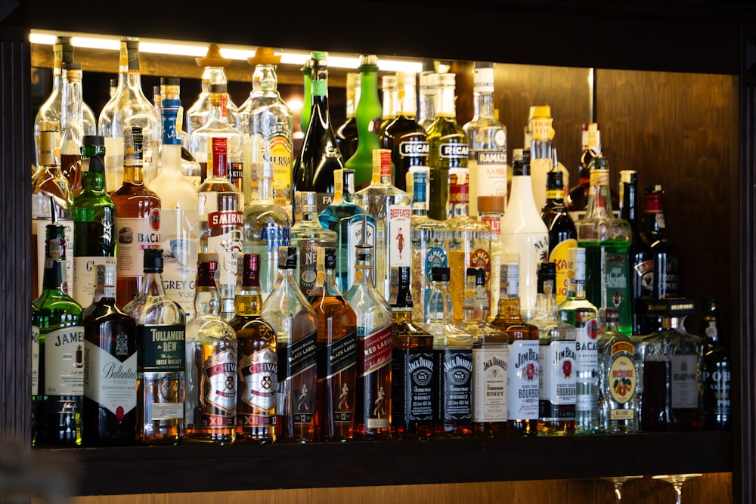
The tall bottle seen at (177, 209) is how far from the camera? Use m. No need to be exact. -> 2.20
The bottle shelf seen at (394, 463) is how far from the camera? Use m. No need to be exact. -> 2.12
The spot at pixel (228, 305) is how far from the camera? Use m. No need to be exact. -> 2.11
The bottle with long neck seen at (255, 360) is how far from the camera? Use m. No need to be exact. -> 2.07
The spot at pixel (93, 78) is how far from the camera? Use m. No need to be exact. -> 2.52
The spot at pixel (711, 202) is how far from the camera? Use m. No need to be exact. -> 2.54
